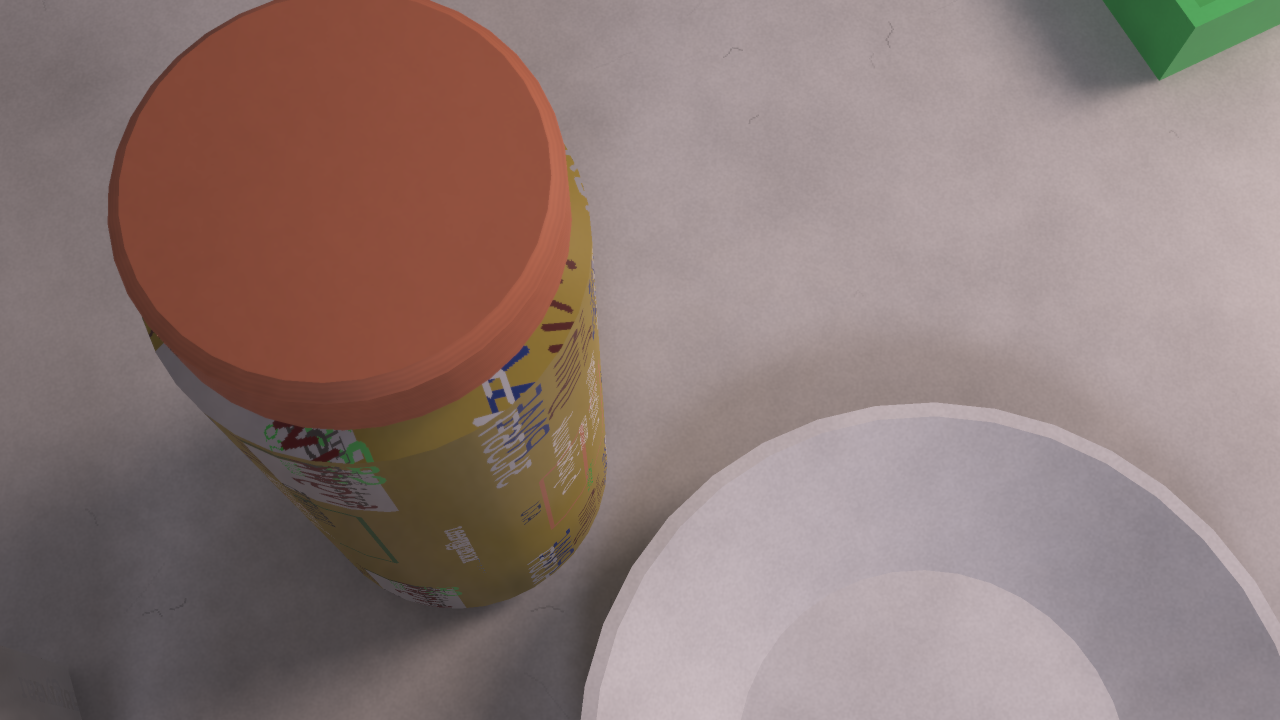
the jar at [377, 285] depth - 6.7 inches.
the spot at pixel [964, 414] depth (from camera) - 11.5 inches.
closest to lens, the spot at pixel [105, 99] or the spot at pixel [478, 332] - The spot at pixel [478, 332].
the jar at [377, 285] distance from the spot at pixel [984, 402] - 7.2 inches.
